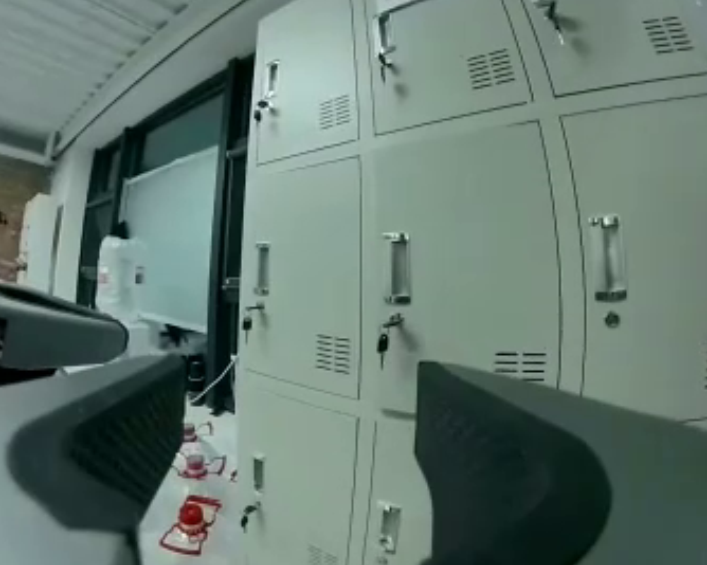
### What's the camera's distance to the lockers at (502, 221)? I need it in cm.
42.9 centimeters

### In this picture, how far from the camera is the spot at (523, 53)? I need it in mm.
389 millimeters

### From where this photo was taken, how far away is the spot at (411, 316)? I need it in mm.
494 millimeters

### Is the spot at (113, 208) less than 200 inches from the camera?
Yes

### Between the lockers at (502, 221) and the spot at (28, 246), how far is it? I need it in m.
4.357 meters

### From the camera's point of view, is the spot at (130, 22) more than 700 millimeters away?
Yes

